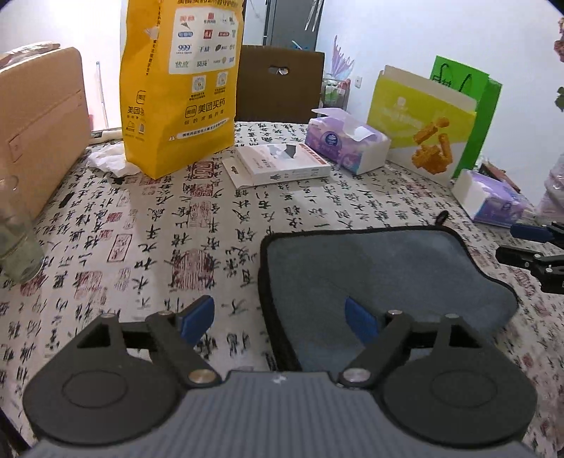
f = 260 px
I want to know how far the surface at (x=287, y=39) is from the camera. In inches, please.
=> 90.8 inches
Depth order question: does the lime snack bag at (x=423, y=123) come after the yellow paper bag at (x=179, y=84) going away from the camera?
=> yes
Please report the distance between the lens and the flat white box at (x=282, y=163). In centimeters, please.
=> 38.8 centimeters
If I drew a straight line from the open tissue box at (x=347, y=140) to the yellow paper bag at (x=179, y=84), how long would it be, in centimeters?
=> 27.6 centimeters
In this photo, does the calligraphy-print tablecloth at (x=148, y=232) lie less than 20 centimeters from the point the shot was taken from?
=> no
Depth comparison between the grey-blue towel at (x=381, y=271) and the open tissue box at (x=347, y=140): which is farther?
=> the open tissue box
